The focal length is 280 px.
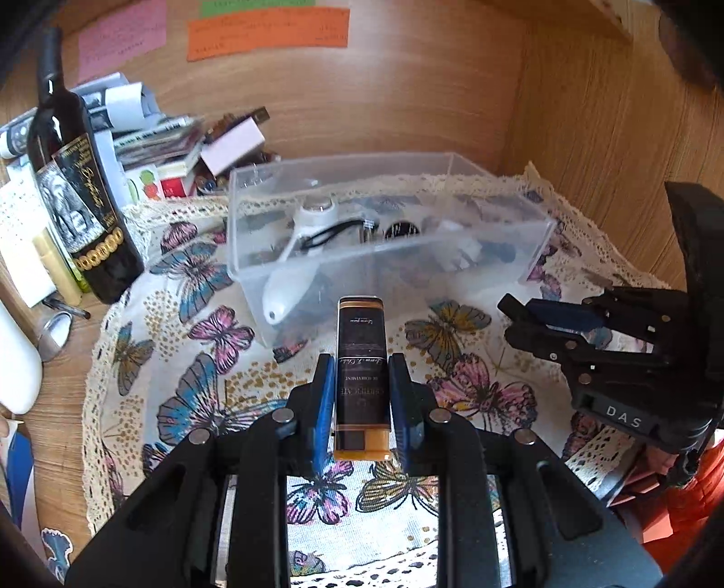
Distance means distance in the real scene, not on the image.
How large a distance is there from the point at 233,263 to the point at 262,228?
0.537ft

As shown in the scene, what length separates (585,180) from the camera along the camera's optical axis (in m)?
0.29

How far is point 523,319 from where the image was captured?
0.573 ft

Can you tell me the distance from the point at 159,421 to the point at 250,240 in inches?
7.54

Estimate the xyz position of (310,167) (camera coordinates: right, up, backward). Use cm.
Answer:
(-5.2, 12.7, -25.8)

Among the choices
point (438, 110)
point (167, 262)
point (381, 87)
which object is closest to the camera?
point (167, 262)

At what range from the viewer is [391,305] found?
0.20 m

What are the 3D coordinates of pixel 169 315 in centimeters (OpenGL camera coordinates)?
(-15.9, -1.8, -19.1)

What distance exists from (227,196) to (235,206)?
0.11m

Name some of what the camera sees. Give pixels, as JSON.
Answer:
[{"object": "clear plastic bin", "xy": [540, 239]}, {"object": "dark wine bottle", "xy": [76, 189]}]

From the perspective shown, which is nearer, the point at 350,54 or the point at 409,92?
the point at 350,54

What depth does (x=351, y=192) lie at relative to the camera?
33.2cm

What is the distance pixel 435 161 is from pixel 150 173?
0.32 meters

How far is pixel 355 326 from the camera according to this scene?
0.13 metres

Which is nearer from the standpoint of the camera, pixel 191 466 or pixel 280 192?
pixel 191 466

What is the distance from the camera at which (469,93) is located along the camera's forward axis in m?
0.35

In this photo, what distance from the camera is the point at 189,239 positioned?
9.84 inches

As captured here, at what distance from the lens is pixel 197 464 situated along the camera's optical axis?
0.175 ft
